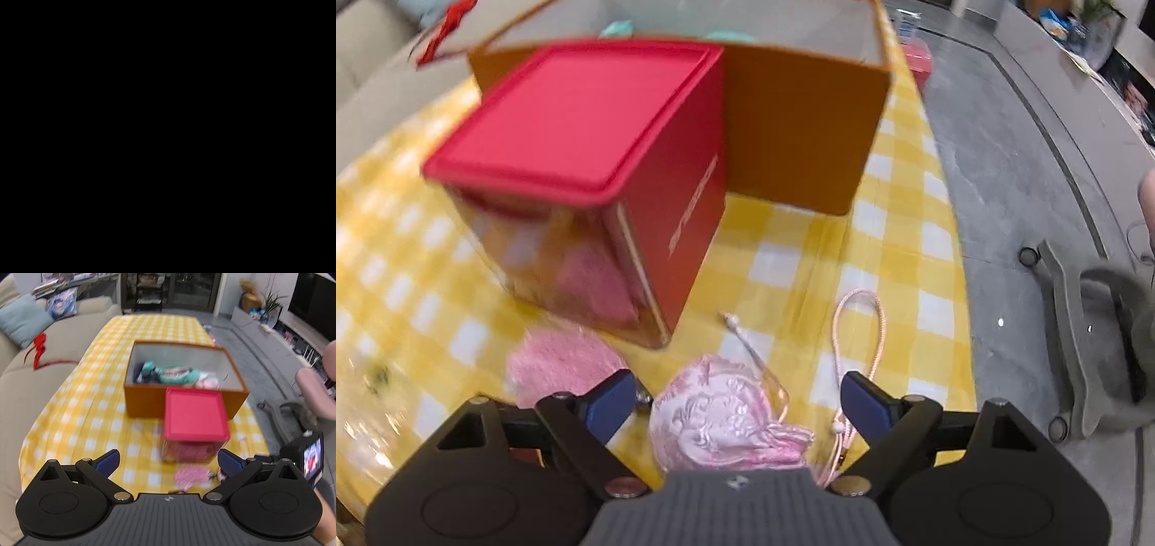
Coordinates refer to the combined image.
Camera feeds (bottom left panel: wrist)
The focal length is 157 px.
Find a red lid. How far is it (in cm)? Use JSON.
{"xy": [194, 416], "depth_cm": 27.4}
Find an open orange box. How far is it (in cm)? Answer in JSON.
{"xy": [146, 403], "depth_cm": 34.0}
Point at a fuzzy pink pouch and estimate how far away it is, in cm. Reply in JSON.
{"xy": [191, 476], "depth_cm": 31.0}
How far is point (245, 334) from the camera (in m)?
1.860
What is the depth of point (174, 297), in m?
2.149
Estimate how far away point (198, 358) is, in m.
0.479
